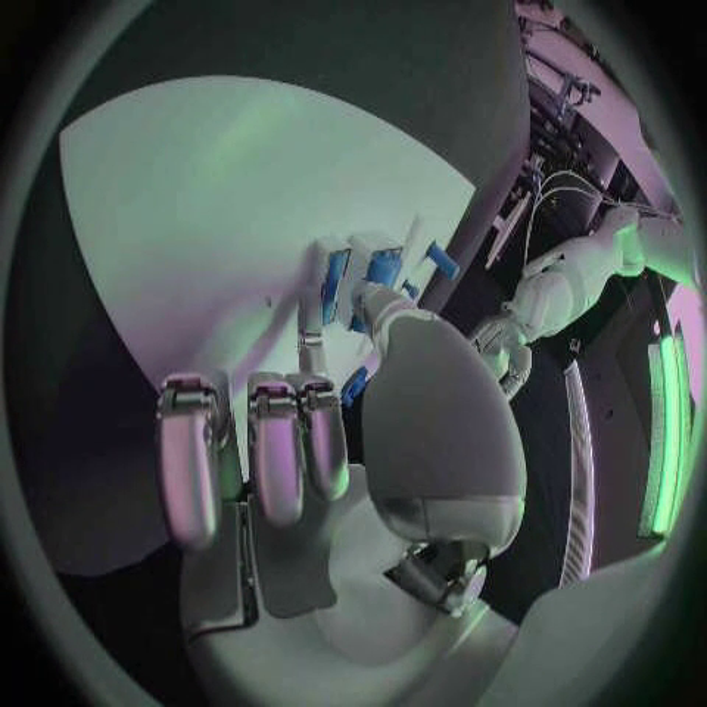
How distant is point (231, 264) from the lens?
8.4 centimetres

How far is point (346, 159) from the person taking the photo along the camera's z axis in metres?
0.089

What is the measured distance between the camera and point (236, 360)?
12.4 cm

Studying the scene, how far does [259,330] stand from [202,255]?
6.0 centimetres

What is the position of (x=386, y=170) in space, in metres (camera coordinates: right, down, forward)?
(0.026, -0.099, 0.111)

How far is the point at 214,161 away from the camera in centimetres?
5.0

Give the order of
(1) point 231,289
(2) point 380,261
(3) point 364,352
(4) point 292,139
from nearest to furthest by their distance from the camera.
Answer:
(4) point 292,139, (1) point 231,289, (2) point 380,261, (3) point 364,352

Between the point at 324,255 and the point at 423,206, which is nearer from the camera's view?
the point at 324,255

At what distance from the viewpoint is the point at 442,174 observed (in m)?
0.154

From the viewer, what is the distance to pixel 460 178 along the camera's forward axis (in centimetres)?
18.0

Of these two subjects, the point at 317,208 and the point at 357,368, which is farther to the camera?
the point at 357,368

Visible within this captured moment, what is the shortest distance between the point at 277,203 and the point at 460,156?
0.206 metres

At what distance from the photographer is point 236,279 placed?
9.0 cm

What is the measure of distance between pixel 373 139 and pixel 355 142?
0.014m

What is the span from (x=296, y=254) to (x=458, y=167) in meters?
0.202

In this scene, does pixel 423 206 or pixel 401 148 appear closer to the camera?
pixel 401 148

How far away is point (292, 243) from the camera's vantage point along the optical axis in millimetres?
102

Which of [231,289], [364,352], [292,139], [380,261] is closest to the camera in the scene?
[292,139]

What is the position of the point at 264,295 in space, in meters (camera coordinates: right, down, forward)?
(-0.050, -0.028, 0.111)

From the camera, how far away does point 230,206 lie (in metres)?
0.067

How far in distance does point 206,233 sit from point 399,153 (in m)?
0.126

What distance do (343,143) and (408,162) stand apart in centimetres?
6.5

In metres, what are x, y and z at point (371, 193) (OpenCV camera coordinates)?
(0.016, -0.086, 0.117)
